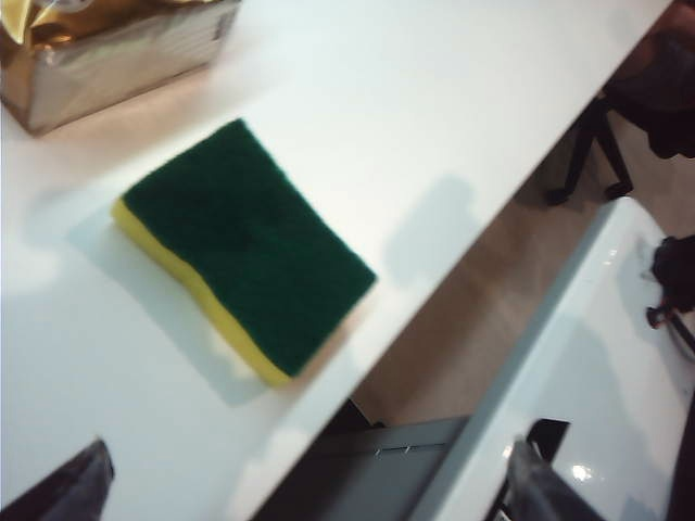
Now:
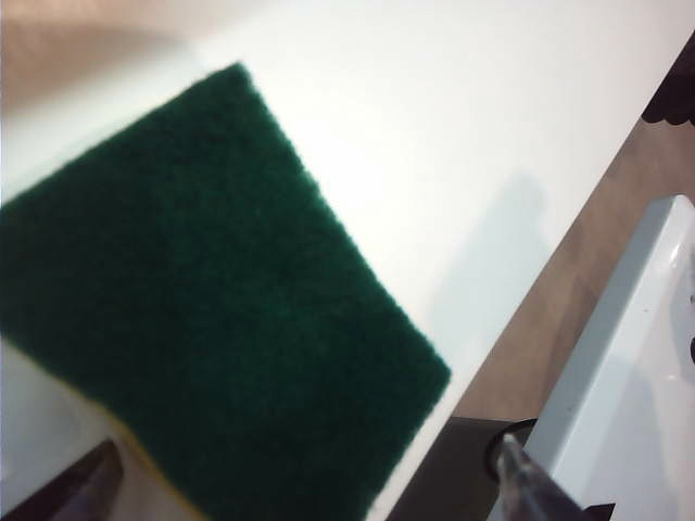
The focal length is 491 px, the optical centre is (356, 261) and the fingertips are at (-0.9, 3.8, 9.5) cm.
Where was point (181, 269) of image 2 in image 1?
[218, 208]
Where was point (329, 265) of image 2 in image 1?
[296, 214]
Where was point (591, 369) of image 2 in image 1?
[542, 325]
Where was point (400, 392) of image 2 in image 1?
[342, 280]
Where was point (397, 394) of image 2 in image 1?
[340, 281]
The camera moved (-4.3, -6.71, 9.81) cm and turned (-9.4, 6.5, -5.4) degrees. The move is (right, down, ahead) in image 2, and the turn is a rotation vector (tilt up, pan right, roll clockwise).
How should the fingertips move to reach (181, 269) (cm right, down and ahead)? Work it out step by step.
In image 1: (218, 208)
Lens distortion: small
Corrected for the turn = (218, 208) rotated by (9.4, -6.5, 5.4) degrees = (160, 104)
Parallax in y = 104 - 269 = -165 px
Pixels from centre = 104 - 261 = -157 px
Depth = (focal length * move down - pixels from centre * move ahead) / parallax = (491 * (-6.71) - (-157) * 9.81) / (-165) = (-3294.61 - (-1540.17)) / (-165) = -1754.44 / (-165) = 10.6 cm
Right of the camera = (x - centre x) * depth / focal length = (181 - 356) * 10.6 / 491 = -3.8 cm
Down from the camera = (y - centre y) * depth / focal length = (269 - 261) * 10.6 / 491 = 0.2 cm
From the fingertips = (right, down, depth) - fingertips = (-3.8, 0.2, 10.6) - (-0.9, 3.8, 9.5) = (-2.9, -3.6, 1.1) cm
Would closing now pinch that exact spot? no
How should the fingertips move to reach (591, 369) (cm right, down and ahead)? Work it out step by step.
In image 1: (542, 325)
Lens distortion: small
Corrected for the turn = (542, 325) rotated by (9.4, -6.5, 5.4) degrees = (476, 257)
Parallax in x = 476 - 591 = -115 px
Pixels from centre = 476 - 356 = 120 px
Depth = (focal length * move right - pixels from centre * move ahead) / parallax = (491 * (-4.3) - 120 * 9.81) / (-115) = (-2111.3 - 1177.2) / (-115) = -3288.5 / (-115) = 28.6 cm
Right of the camera ≈ 13.5 cm
Down from the camera ≈ 6.2 cm
From the fingertips = (right, down, depth) - fingertips = (13.5, 6.2, 28.6) - (-0.9, 3.8, 9.5) = (14.4, 2.4, 19.1) cm
Would closing now pinch that exact spot? no
